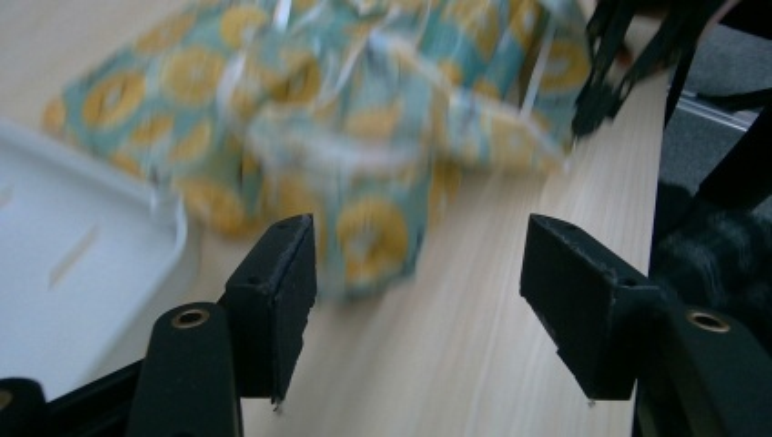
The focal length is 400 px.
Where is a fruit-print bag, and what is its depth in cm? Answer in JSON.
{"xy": [301, 106], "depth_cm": 24.7}
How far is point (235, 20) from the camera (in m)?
0.287
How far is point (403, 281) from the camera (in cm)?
23.9
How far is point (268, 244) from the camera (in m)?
0.085
